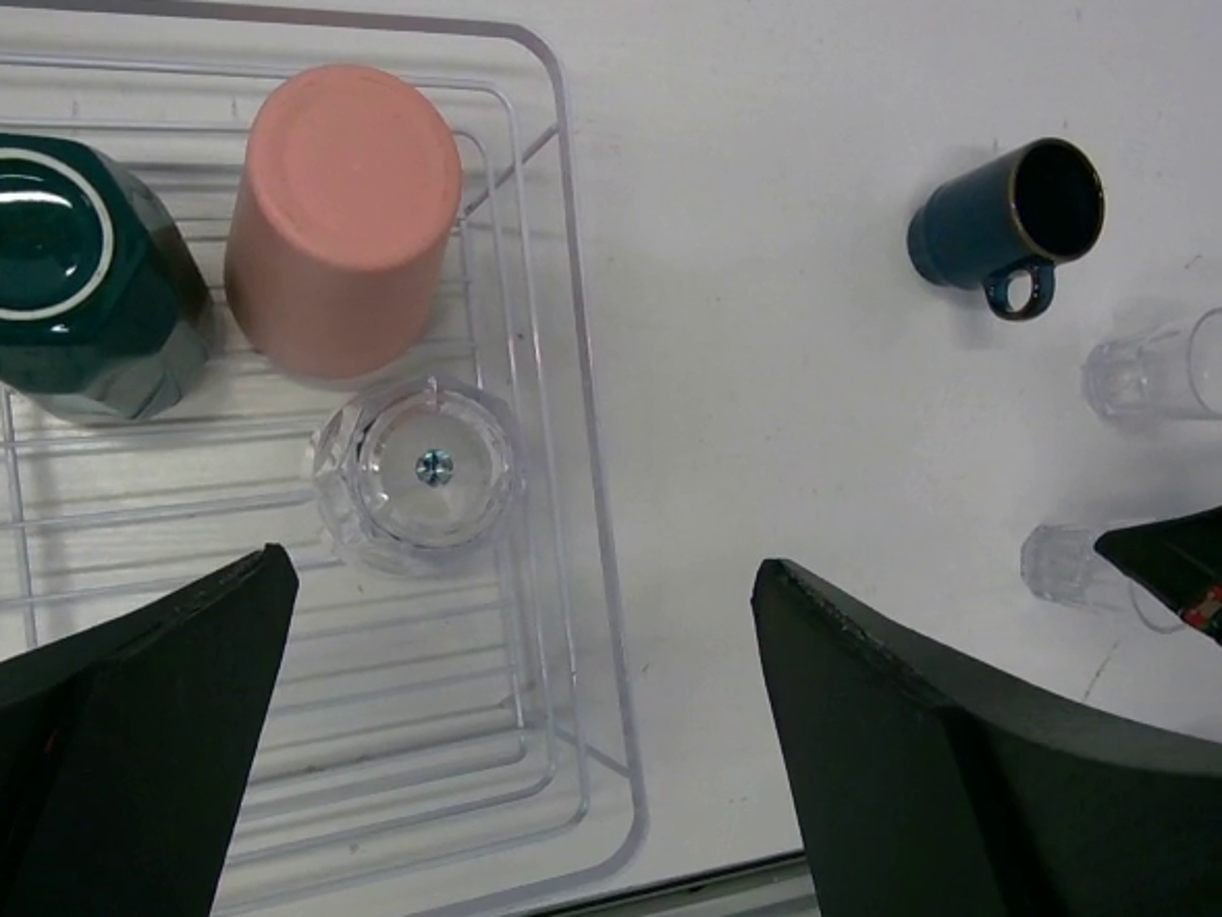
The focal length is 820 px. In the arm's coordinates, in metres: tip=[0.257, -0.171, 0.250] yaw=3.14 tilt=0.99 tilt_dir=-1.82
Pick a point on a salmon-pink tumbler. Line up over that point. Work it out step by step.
Salmon-pink tumbler: at (341, 221)
Spot straight below the gripper: (404, 549)
Error right in the image ≈ -0.027 m
Error up in the image ≈ 0.094 m
Image right, in the arm's axes = (cos(yaw), sin(yaw)) = (cos(3.14), sin(3.14)) = (-1.000, 0.002)
Image up, in the arm's axes = (-sin(yaw), cos(yaw)) = (-0.002, -1.000)
Move = error right * image right + error up * image up = -0.027 * (-1.000, 0.002) + 0.094 * (-0.002, -1.000) = (0.027, -0.094) m
Target = tip + move = (0.257, -0.171) + (0.027, -0.094) = (0.284, -0.265) m
Distance to move = sqrt(0.027^2 + (-0.094)^2) = 0.098 m
Lined up before moving (within 0.02 m)? 0.098 >= 0.02, so no
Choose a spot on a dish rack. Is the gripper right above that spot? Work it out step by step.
Dish rack: at (587, 491)
Spot straight below the gripper: (404, 549)
Error right in the image ≈ 0.107 m
Error up in the image ≈ 0.026 m
Image right, in the arm's axes = (cos(yaw), sin(yaw)) = (cos(3.14), sin(3.14)) = (-1.000, 0.002)
Image up, in the arm's axes = (-sin(yaw), cos(yaw)) = (-0.002, -1.000)
Move = error right * image right + error up * image up = 0.107 * (-1.000, 0.002) + 0.026 * (-0.002, -1.000) = (-0.107, -0.026) m
Target = tip + move = (0.257, -0.171) + (-0.107, -0.026) = (0.150, -0.197) m
Distance to move = sqrt((-0.107)^2 + (-0.026)^2) = 0.110 m
Lined up (within 0.02 m)? 0.110 >= 0.02, so no
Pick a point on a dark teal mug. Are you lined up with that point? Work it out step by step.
Dark teal mug: at (48, 271)
Spot straight below the gripper: (404, 549)
Error right in the image ≈ -0.104 m
Error up in the image ≈ 0.077 m
Image right, in the arm's axes = (cos(yaw), sin(yaw)) = (cos(3.14), sin(3.14)) = (-1.000, 0.002)
Image up, in the arm's axes = (-sin(yaw), cos(yaw)) = (-0.002, -1.000)
Move = error right * image right + error up * image up = -0.104 * (-1.000, 0.002) + 0.077 * (-0.002, -1.000) = (0.104, -0.077) m
Target = tip + move = (0.257, -0.171) + (0.104, -0.077) = (0.361, -0.248) m
Distance to move = sqrt(0.104^2 + (-0.077)^2) = 0.129 m
Lined up (within 0.02 m)? 0.129 >= 0.02, so no
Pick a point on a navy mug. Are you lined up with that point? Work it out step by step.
Navy mug: at (1004, 225)
Spot straight below the gripper: (404, 549)
Error right in the image ≈ 0.299 m
Error up in the image ≈ 0.160 m
Image right, in the arm's axes = (cos(yaw), sin(yaw)) = (cos(3.14), sin(3.14)) = (-1.000, 0.002)
Image up, in the arm's axes = (-sin(yaw), cos(yaw)) = (-0.002, -1.000)
Move = error right * image right + error up * image up = 0.299 * (-1.000, 0.002) + 0.160 * (-0.002, -1.000) = (-0.299, -0.159) m
Target = tip + move = (0.257, -0.171) + (-0.299, -0.159) = (-0.042, -0.330) m
Distance to move = sqrt((-0.299)^2 + (-0.159)^2) = 0.339 m
Lined up (within 0.02 m)? 0.339 >= 0.02, so no
